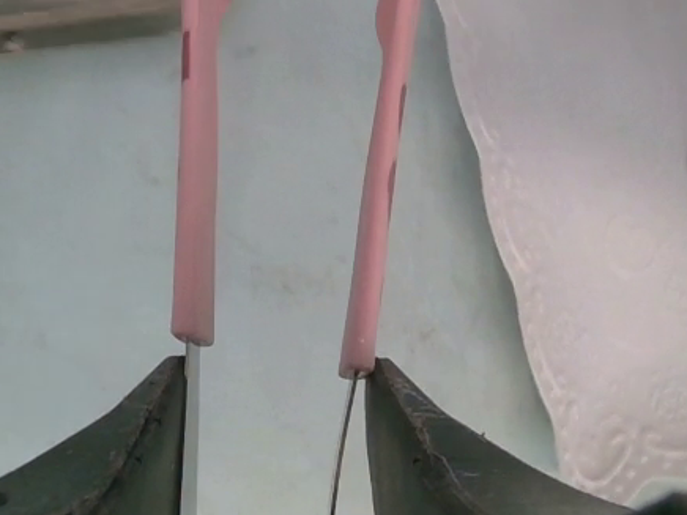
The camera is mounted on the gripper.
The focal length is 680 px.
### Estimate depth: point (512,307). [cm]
Around 29.5 cm.

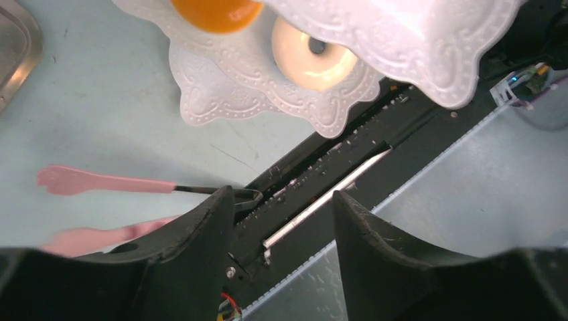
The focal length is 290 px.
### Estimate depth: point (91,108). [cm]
Around 32.6 cm.

